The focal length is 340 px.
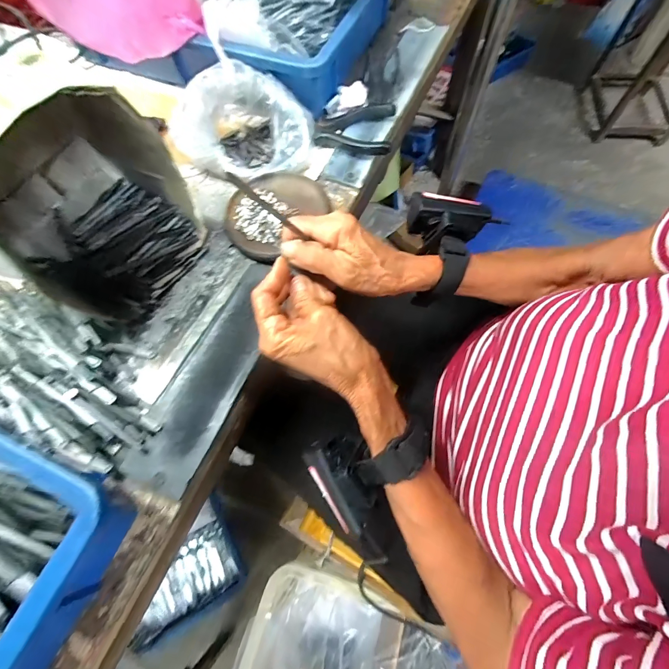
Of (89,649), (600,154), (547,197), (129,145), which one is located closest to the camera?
(89,649)

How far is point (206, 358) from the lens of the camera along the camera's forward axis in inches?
12.13

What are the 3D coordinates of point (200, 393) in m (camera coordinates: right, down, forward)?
(-0.116, 0.051, 0.295)

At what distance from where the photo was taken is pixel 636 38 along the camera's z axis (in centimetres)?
137.3

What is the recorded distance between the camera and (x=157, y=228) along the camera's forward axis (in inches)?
13.99

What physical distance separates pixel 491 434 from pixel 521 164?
4.450ft

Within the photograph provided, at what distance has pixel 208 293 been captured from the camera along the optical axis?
350mm

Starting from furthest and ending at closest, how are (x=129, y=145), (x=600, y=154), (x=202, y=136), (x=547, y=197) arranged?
(x=600, y=154), (x=547, y=197), (x=202, y=136), (x=129, y=145)

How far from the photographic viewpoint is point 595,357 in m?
0.230

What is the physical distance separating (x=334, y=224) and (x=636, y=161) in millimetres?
1530

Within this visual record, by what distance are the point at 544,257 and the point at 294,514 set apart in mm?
430

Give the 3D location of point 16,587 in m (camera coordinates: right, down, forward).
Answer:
(-0.190, 0.151, 0.204)

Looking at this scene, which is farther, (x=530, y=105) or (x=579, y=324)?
(x=530, y=105)

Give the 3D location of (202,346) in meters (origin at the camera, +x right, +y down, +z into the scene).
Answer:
(-0.121, 0.011, 0.314)

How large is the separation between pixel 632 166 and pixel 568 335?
4.687 feet

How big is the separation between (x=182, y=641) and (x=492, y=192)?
1.348 metres

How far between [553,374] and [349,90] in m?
0.405

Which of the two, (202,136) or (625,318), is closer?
(625,318)

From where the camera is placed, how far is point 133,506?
0.888 ft

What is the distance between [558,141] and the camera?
130.5 centimetres

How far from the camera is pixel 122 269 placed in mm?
335

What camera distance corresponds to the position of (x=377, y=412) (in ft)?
0.756

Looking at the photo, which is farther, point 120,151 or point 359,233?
point 120,151
